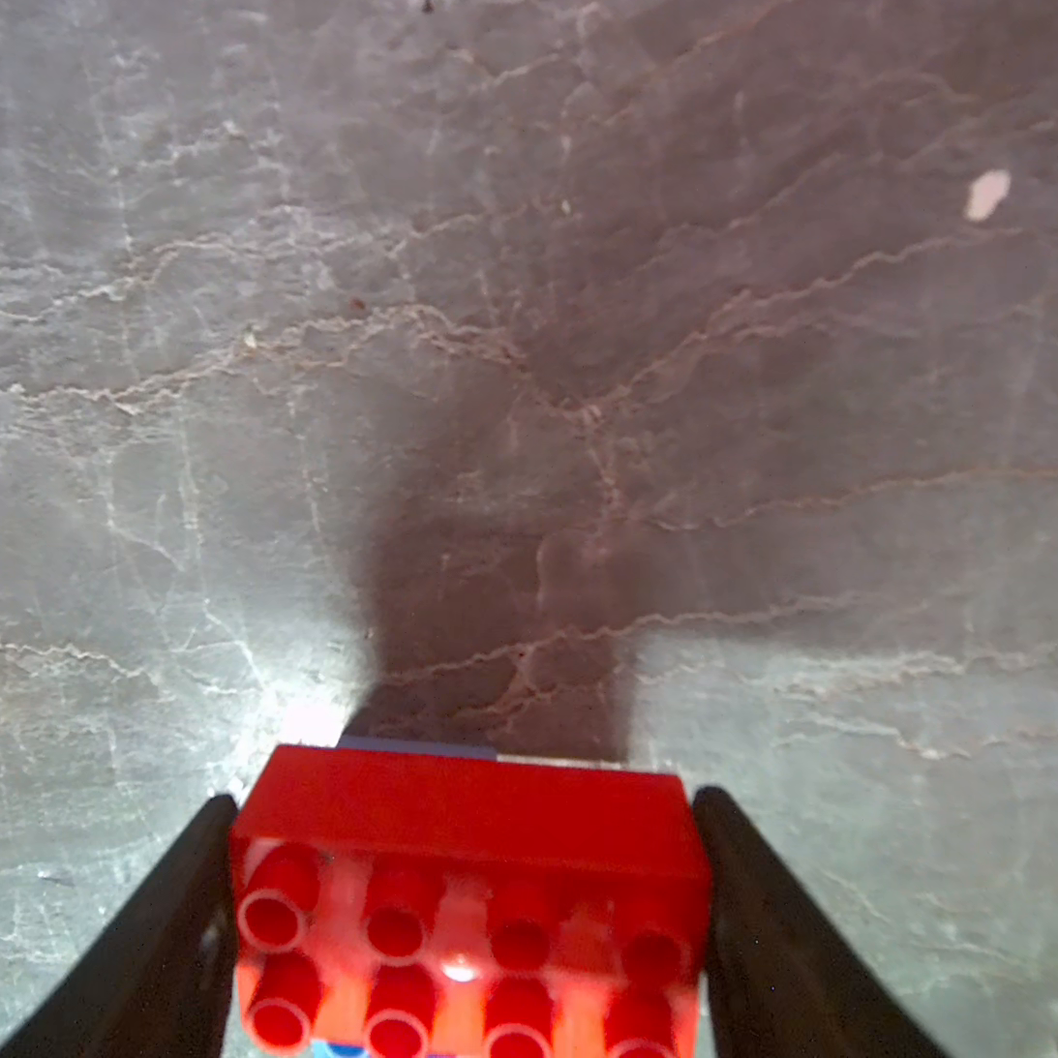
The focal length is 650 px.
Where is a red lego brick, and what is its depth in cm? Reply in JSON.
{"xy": [476, 906], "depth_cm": 8.3}
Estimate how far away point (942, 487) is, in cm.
11.2
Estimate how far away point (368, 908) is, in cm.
8.1
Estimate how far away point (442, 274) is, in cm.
11.3
